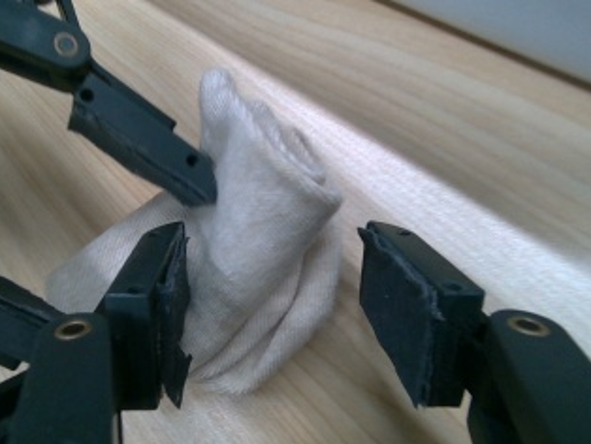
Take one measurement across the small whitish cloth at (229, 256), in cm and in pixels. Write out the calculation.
Actual size ≈ 5.3 cm
Opposite edges: (154, 199), (317, 324)
Apparent size = sqrt((317 - 154)^2 + (324 - 199)^2) = 205 px
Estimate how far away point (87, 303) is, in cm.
9.9
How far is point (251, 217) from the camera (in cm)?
8.5
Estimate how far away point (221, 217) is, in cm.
9.4
